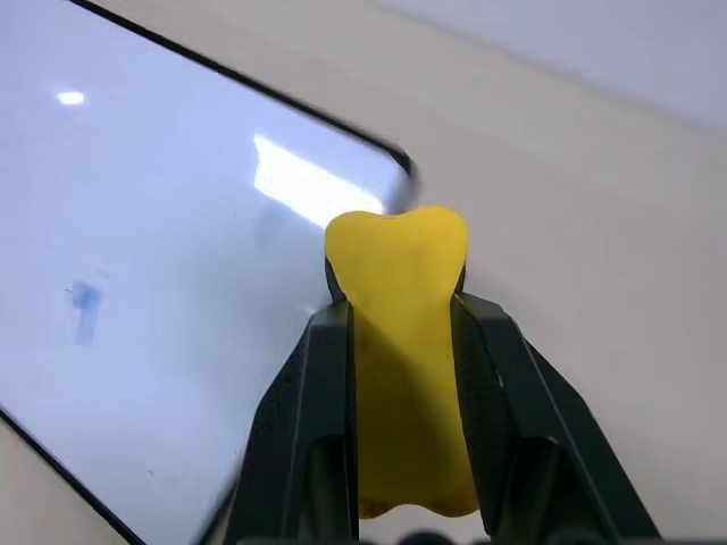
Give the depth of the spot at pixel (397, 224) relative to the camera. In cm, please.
roughly 10.6 cm

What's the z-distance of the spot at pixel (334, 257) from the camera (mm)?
roughly 102 mm

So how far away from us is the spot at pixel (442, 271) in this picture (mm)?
roughly 100 mm

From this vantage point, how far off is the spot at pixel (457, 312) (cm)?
roughly 9.1 cm

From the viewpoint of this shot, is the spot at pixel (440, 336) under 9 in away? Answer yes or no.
yes

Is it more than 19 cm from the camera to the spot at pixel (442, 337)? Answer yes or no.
no

